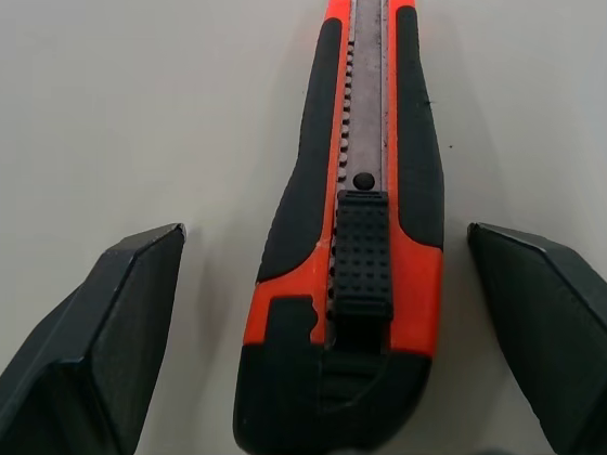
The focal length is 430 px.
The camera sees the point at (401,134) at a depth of 93mm.
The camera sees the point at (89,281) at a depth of 68mm.
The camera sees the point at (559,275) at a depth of 69mm.
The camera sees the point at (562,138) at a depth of 115mm.
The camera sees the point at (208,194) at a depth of 113mm.
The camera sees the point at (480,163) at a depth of 112mm.
